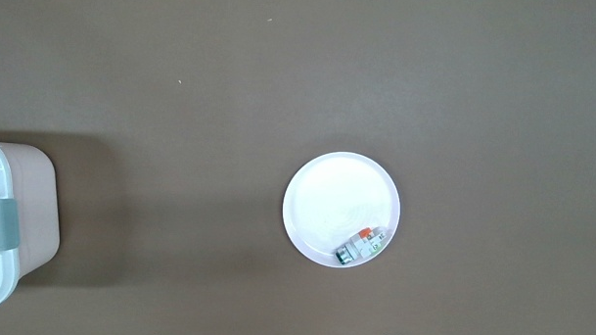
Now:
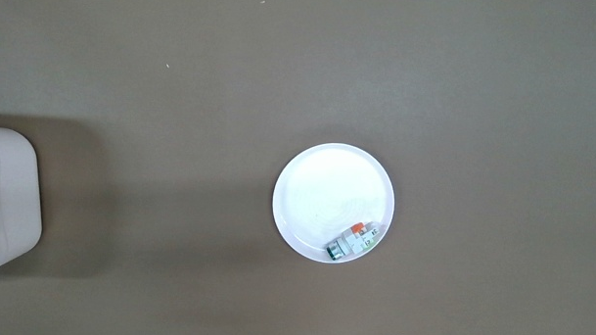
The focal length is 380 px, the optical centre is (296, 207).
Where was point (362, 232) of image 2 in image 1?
[370, 237]
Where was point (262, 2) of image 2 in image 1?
[269, 20]
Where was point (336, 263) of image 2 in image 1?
[345, 268]
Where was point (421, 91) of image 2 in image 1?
[422, 100]
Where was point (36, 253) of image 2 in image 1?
[54, 263]
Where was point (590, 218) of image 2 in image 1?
[589, 219]
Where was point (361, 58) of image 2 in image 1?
[364, 70]
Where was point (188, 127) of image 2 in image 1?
[200, 140]
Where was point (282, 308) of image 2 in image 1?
[293, 312]
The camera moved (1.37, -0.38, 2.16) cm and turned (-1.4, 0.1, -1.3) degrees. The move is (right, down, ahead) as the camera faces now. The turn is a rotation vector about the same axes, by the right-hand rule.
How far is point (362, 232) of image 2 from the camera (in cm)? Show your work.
Same point in image 1: (370, 237)
Lens distortion: small
Corrected for the turn = (370, 237) rotated by (1.4, -0.1, 1.3) degrees = (369, 229)
Shift in x = 369 − 362 = 7 px, too small to triangulate
Estimated depth ≈ 56.7 cm
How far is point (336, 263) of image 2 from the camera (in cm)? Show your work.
Same point in image 1: (345, 268)
Lens distortion: small
Corrected for the turn = (345, 268) rotated by (1.4, -0.1, 1.3) degrees = (343, 260)
Shift in x = 343 − 336 = 7 px, too small to triangulate
Estimated depth ≈ 60.9 cm
